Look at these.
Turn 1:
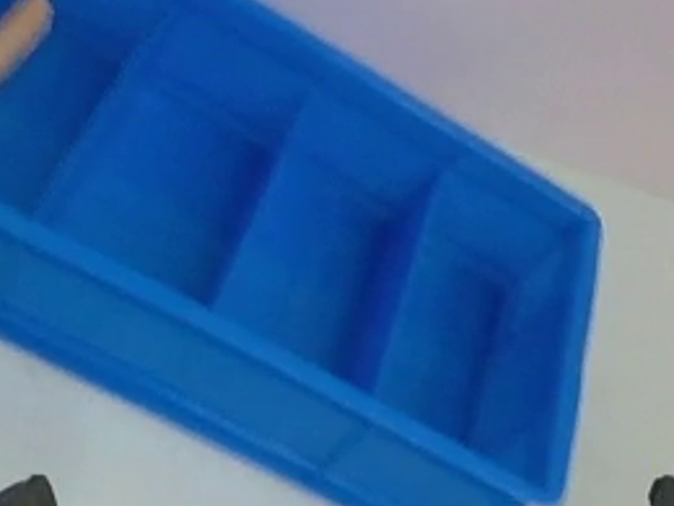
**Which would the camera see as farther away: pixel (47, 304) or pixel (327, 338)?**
pixel (327, 338)

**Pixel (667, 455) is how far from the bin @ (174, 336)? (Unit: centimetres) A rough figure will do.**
34

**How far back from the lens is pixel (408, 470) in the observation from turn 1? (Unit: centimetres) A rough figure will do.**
45

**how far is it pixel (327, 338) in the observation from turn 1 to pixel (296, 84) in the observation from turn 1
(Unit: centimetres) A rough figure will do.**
13

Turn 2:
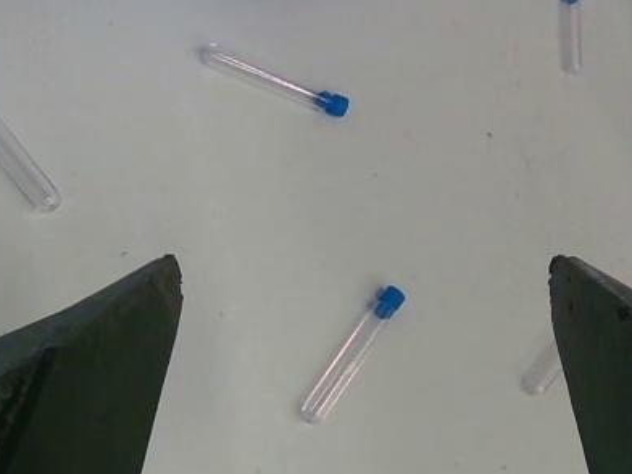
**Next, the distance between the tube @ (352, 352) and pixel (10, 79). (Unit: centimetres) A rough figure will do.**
22

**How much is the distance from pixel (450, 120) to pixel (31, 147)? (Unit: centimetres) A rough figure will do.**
25

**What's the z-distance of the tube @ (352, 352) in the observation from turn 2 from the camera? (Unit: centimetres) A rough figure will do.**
35

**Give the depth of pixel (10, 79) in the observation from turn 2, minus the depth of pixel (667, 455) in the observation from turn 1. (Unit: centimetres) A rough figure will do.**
-30

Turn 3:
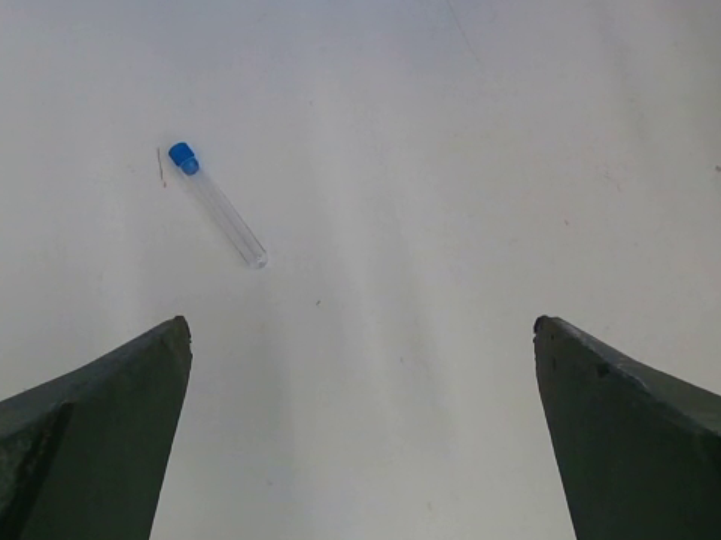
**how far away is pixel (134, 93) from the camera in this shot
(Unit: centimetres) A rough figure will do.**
36

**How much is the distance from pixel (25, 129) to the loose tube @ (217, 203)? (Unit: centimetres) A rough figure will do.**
13

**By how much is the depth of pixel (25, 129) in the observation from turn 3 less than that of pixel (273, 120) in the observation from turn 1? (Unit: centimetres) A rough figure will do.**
22

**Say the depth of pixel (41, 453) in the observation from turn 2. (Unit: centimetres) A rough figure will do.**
9

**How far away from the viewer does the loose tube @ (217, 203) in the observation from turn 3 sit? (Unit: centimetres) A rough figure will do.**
34

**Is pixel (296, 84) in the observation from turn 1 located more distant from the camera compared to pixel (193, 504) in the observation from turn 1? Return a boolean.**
True

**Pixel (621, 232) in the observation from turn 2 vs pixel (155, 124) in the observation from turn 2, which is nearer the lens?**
pixel (155, 124) in the observation from turn 2

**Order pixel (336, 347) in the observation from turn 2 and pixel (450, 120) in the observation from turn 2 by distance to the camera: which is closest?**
pixel (336, 347) in the observation from turn 2

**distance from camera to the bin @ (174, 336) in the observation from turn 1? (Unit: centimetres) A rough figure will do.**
42

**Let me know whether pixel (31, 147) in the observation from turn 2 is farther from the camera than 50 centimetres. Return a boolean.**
False

